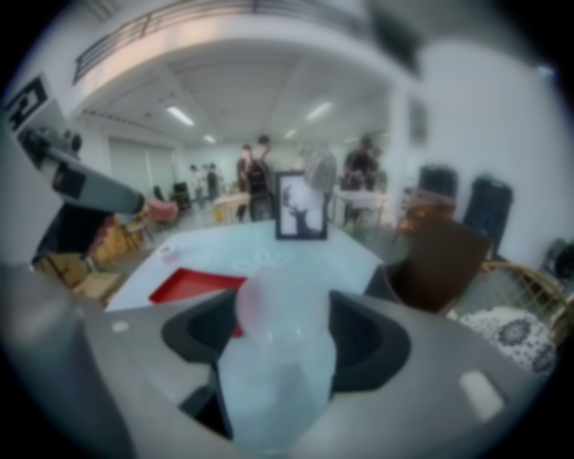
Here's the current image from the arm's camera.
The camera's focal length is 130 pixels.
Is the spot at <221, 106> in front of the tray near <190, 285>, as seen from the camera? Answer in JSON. {"estimate": false}
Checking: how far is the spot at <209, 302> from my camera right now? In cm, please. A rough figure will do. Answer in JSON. {"estimate_cm": 6}
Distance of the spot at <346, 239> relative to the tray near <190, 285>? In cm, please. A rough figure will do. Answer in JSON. {"estimate_cm": 40}
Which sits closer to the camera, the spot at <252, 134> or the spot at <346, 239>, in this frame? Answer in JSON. {"estimate": "spot at <346, 239>"}
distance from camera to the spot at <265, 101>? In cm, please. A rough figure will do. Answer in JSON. {"estimate_cm": 250}
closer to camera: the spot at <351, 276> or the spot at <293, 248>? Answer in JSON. {"estimate": "spot at <351, 276>"}
